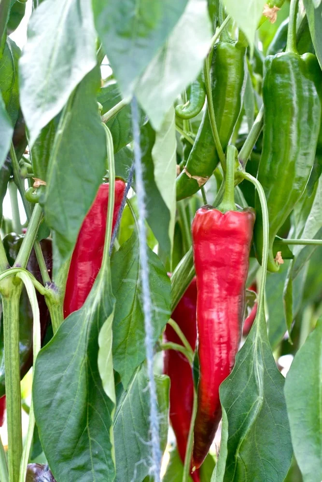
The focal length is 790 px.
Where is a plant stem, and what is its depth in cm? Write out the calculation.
Position in the image: (212, 113)
Edge pixels: (205, 58), (224, 171)
Size in the image = √((224 − 205)² + (171 − 58)²) = 115 px
Real size ≈ 7.8 cm
Depth = focal length × real size / size in the image = 790 × 7.8 / 115 = 53.6 cm
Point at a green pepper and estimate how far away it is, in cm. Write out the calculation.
Position in the image: (224, 115)
Edge pixels: (190, 195), (238, 43)
Size in the image = √((238 − 190)² + (195 − 43)²) = 159 px
Real size ≈ 11.3 cm
Depth = focal length × real size / size in the image = 790 × 11.3 / 159 = 56.1 cm
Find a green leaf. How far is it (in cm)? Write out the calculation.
Position in the image: (77, 392)
Edge pixels: (71, 478), (104, 264)
Size in the image = √((104 − 71)² + (478 − 264)²) = 217 px
Real size ≈ 13.2 cm
Depth = focal length × real size / size in the image = 790 × 13.2 / 217 = 48.1 cm
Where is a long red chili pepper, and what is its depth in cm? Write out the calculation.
Position in the image: (218, 302)
Edge pixels: (199, 466), (232, 148)
Size in the image = √((232 − 199)² + (466 − 148)²) = 320 px
Real size ≈ 22.6 cm
Depth = focal length × real size / size in the image = 790 × 22.6 / 320 = 55.8 cm
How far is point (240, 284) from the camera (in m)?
0.560
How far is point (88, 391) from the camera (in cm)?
48.4
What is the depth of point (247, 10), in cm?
42.6
